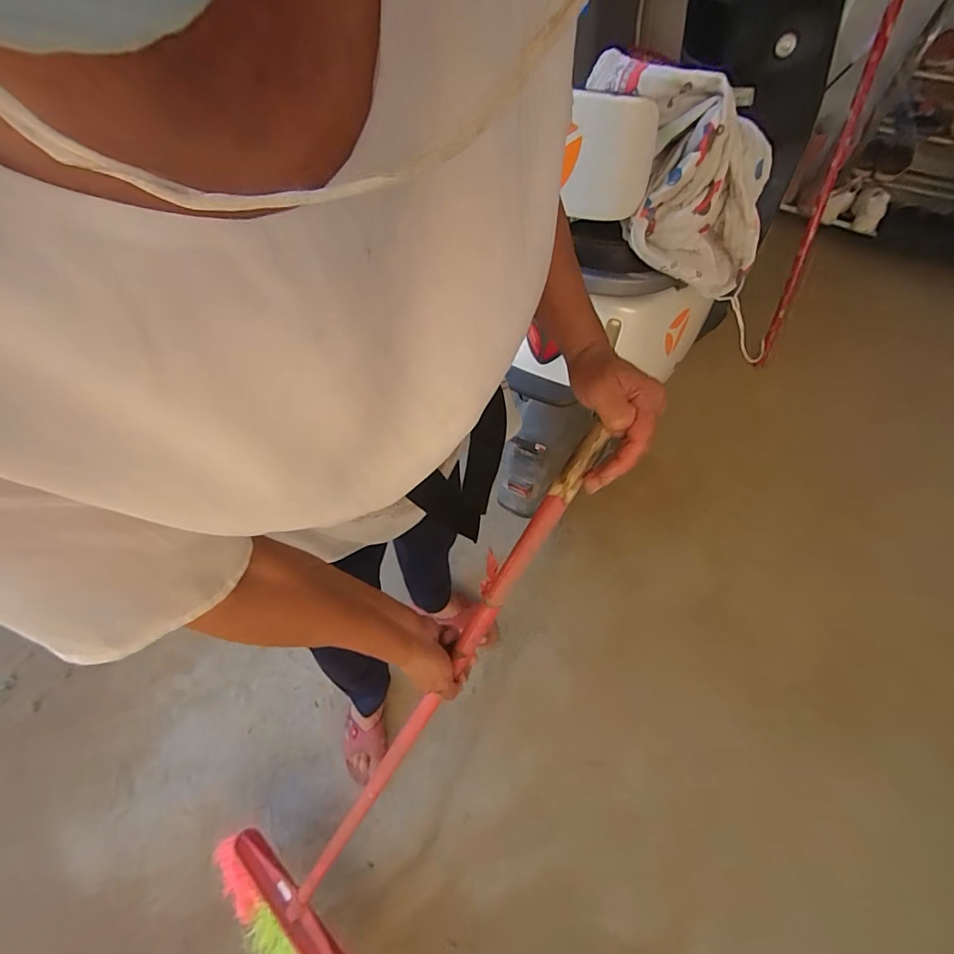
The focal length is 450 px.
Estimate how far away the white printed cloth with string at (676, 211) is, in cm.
62.1
